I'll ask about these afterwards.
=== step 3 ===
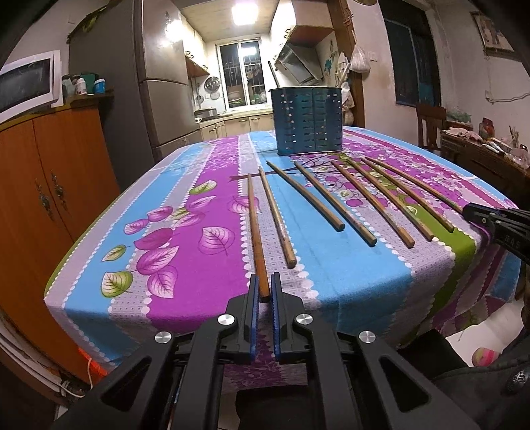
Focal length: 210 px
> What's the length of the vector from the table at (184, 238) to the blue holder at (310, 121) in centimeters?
32
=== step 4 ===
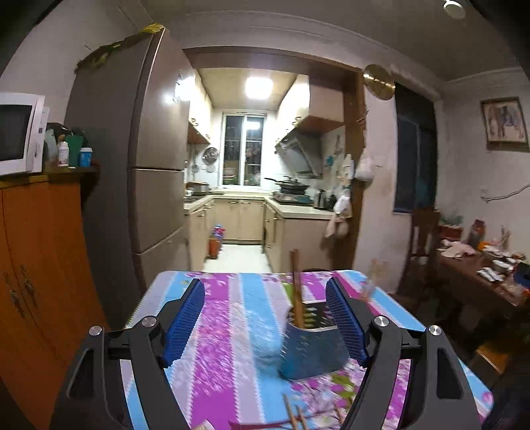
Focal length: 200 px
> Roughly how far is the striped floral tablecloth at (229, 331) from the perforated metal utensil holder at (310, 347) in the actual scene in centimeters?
23
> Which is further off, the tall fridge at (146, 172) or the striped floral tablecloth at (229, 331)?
tall fridge
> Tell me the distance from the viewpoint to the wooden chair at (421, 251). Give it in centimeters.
161
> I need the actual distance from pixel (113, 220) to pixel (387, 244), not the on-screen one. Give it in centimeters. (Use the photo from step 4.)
200
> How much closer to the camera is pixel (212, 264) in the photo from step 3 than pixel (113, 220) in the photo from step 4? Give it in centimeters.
54
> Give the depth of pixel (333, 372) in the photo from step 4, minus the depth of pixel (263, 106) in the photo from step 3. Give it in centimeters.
-306
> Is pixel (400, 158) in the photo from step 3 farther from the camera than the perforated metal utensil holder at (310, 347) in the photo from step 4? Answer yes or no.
yes
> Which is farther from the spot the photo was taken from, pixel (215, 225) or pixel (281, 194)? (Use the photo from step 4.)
pixel (215, 225)
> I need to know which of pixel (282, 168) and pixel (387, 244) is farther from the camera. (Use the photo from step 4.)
pixel (282, 168)
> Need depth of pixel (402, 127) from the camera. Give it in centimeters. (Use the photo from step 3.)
148
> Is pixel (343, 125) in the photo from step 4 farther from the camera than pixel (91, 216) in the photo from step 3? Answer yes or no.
yes
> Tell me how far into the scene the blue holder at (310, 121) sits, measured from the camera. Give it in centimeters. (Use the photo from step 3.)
37
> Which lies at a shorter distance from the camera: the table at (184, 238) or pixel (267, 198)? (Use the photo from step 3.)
table at (184, 238)
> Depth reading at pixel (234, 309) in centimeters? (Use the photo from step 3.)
8
